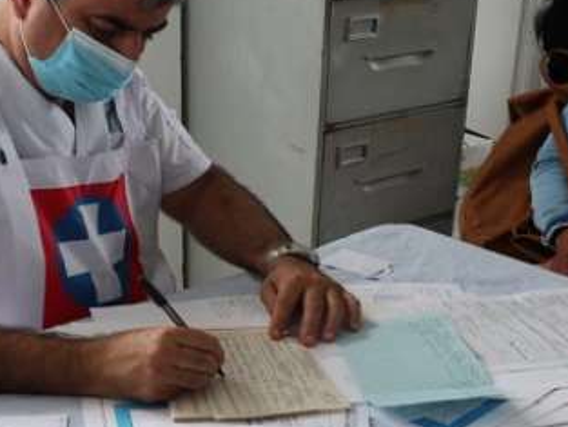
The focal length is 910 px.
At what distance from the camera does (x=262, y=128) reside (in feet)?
8.09

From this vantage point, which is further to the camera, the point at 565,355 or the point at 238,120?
the point at 238,120

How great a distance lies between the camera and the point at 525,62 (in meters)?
4.05

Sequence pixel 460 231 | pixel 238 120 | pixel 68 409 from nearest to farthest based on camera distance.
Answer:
pixel 68 409, pixel 460 231, pixel 238 120

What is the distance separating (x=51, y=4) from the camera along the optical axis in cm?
124

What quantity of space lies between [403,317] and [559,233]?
722mm

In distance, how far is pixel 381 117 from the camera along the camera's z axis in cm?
240

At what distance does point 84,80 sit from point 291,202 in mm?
1198

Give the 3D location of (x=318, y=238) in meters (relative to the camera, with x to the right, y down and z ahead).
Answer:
(0.09, 0.07, 2.42)

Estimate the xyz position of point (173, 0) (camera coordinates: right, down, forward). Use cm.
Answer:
(-16, -30, 128)

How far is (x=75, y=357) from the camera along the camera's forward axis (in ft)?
3.36

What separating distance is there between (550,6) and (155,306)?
1.93m

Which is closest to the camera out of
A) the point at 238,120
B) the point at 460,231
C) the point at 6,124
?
the point at 6,124

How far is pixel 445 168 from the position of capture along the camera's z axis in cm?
261

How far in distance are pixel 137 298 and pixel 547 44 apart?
177 centimetres

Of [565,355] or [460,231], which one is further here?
[460,231]

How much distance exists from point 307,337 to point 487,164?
3.47ft

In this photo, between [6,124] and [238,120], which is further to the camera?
[238,120]

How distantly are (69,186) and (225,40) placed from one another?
1.26 meters

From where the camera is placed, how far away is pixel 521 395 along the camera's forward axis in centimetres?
106

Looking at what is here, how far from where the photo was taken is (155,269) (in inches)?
59.7

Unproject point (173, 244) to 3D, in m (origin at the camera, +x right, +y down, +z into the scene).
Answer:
(-0.35, 0.10, 2.85)

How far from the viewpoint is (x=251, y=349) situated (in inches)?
45.3
